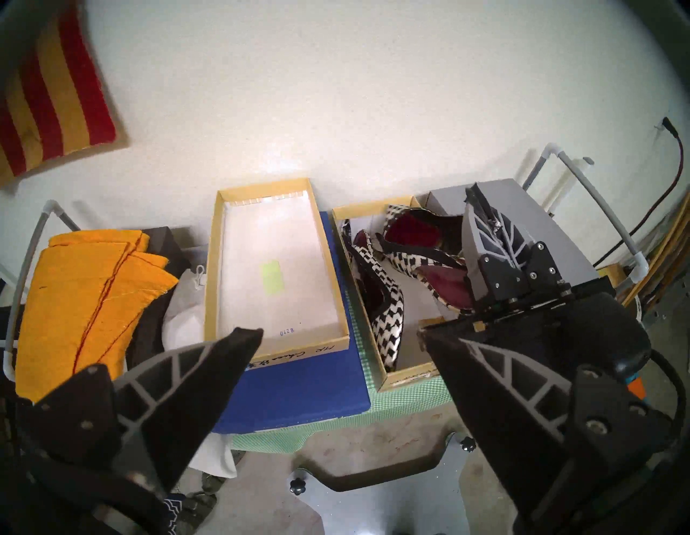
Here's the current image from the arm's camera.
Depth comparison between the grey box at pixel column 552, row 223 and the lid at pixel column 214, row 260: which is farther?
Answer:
It's the grey box.
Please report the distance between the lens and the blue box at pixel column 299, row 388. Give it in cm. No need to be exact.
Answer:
It's 27 cm away.
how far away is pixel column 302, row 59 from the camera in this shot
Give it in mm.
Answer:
Around 288 mm.
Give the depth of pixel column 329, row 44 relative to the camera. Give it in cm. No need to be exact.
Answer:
It's 28 cm away.
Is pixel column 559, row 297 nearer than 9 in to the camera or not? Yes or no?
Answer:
yes
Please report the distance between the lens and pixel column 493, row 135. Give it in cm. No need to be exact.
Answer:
Roughly 42 cm from the viewpoint.
